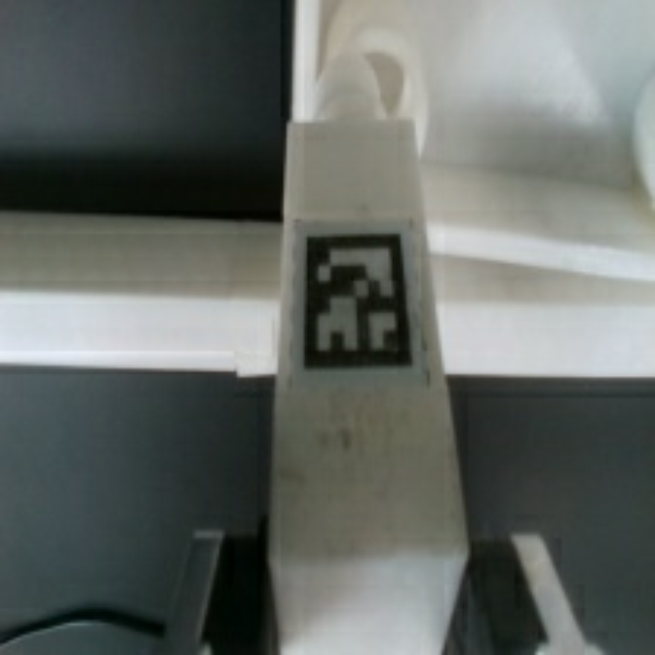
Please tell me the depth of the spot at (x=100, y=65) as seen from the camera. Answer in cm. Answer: 17 cm
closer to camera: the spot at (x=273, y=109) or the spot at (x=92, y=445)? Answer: The spot at (x=273, y=109)
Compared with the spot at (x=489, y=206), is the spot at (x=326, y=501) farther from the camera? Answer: No
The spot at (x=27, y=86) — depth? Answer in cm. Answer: 17 cm
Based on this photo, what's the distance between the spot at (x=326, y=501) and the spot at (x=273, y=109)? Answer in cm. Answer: 12 cm
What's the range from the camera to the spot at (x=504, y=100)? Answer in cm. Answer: 17 cm
